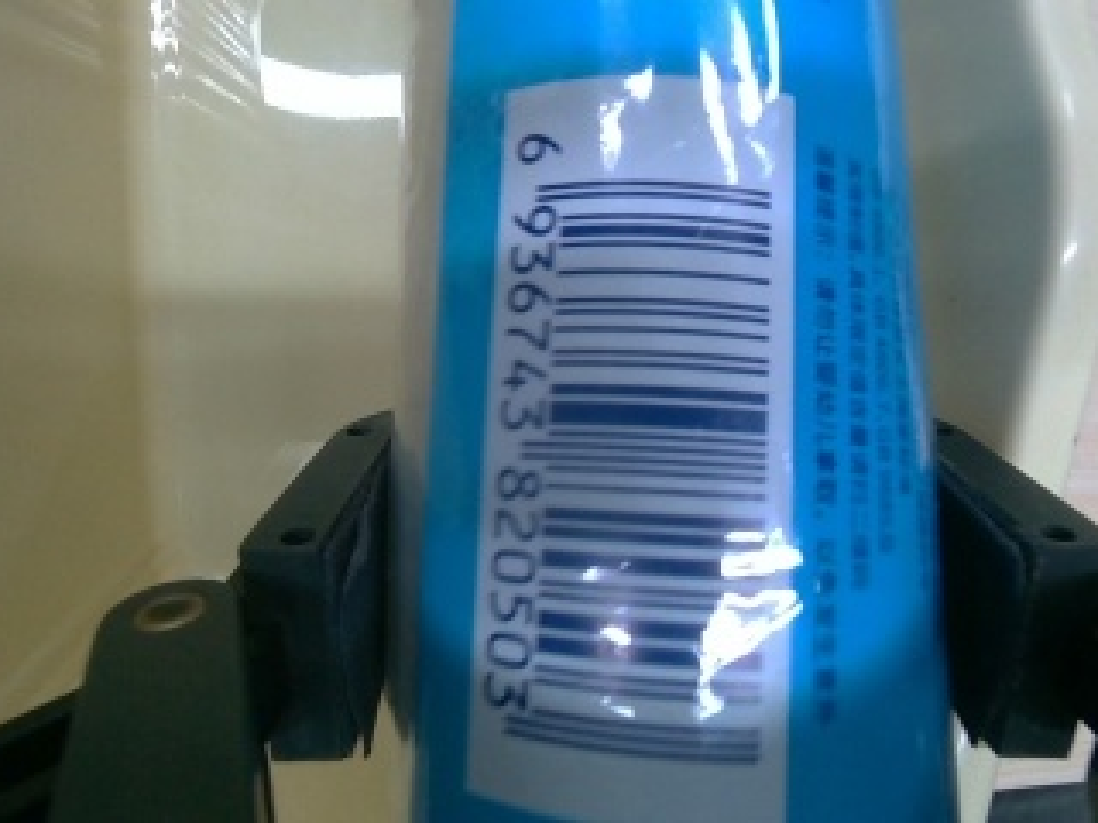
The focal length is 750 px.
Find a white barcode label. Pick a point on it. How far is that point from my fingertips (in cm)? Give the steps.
Where the fingertips would meet: at (633, 461), depth: about 11.4 cm
White barcode label: at (636, 557), depth: about 6.1 cm
Ahead = object depth - fingertip depth = 6.1 - 11.4 = -5.3 cm
Right of the fingertips: about -0.4 cm
Down from the fingertips: about 0.4 cm
Total distance = sqrt(ahead^2 + right^2 + down^2) = sqrt((-5.3)^2 + (-0.4)^2 + 0.4^2) = 5.3 cm
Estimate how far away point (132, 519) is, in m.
0.214
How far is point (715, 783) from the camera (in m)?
0.060
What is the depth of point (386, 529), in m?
0.081
